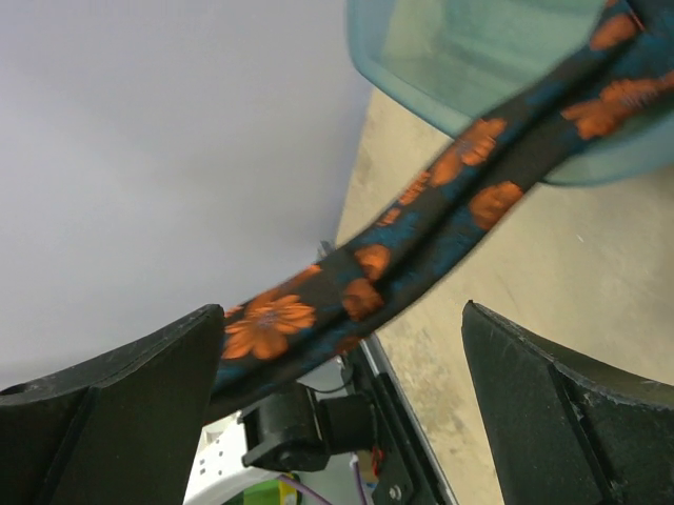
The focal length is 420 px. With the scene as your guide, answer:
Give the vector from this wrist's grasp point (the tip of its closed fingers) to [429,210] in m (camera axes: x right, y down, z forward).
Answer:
(0.036, -0.038, 0.022)

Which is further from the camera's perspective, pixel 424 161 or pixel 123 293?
pixel 123 293

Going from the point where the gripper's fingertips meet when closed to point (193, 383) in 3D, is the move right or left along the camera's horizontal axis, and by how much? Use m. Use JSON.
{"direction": "left", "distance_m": 0.042}

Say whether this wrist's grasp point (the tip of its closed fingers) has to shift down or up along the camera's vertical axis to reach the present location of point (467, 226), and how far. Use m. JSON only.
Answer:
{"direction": "up", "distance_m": 0.031}

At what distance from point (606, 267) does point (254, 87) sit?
0.432 m

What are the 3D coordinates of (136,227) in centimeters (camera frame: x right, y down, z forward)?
(-29.1, -4.3, 57.3)

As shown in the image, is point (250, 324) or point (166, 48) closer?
point (250, 324)

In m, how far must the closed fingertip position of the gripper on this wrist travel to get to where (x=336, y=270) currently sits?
0.032

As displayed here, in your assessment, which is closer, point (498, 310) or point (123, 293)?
point (498, 310)

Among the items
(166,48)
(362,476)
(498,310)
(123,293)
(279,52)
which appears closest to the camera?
(498,310)

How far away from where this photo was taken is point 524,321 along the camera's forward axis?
0.940 ft

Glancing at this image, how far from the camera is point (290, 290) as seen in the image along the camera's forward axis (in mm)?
183

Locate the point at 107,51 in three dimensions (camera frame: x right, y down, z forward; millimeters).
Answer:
(-255, -224, 440)

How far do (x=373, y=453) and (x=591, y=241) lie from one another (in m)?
0.353

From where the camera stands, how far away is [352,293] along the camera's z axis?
0.171 metres

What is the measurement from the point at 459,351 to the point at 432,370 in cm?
5.0

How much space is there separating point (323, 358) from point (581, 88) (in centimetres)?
15.6

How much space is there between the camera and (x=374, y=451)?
473 millimetres

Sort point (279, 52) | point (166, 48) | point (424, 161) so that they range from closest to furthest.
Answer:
point (424, 161) < point (166, 48) < point (279, 52)

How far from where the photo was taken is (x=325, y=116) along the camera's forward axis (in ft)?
1.798

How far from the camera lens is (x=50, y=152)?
0.480m

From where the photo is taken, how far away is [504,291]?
0.304m

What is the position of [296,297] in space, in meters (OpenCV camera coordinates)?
(-0.021, 0.016, 0.179)

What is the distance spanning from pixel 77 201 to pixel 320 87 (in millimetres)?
343

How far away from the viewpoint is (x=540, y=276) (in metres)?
0.273

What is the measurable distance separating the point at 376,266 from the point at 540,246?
0.155 m

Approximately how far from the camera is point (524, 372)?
0.319 ft
